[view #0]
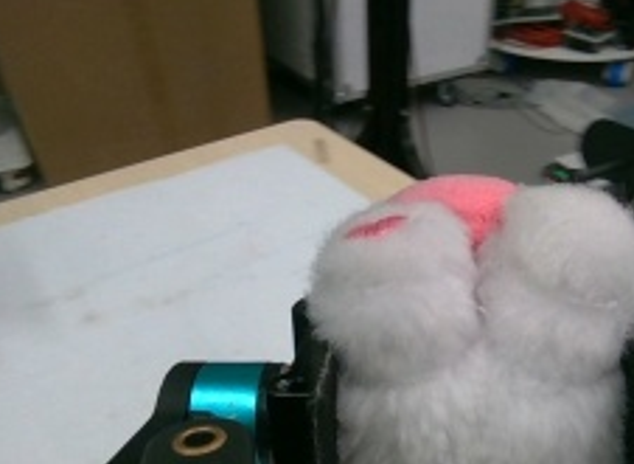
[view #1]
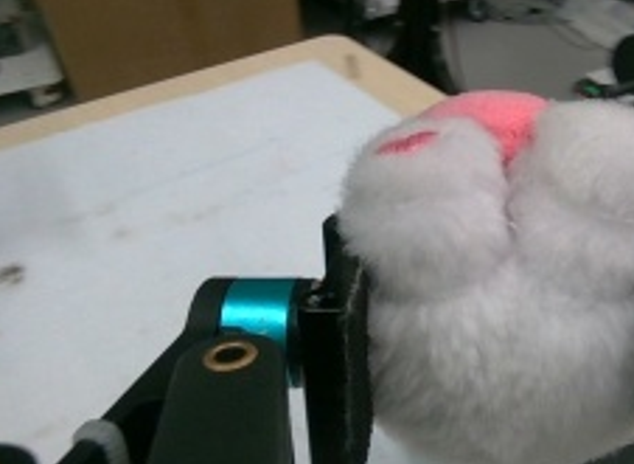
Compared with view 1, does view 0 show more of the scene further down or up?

up

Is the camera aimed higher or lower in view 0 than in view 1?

higher

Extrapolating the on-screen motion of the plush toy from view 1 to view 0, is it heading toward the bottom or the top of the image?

the bottom

